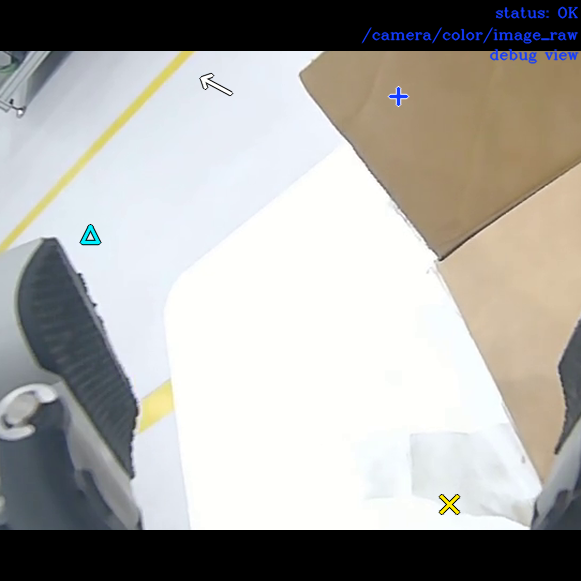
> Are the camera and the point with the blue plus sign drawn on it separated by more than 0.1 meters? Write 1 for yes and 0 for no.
1
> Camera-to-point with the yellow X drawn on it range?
Approximately 0.39 meters
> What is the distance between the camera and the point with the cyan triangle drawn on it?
Approximately 2.17 meters
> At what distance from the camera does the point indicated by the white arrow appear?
Approximately 1.99 meters
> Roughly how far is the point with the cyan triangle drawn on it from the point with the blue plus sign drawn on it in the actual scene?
Approximately 2.12 meters
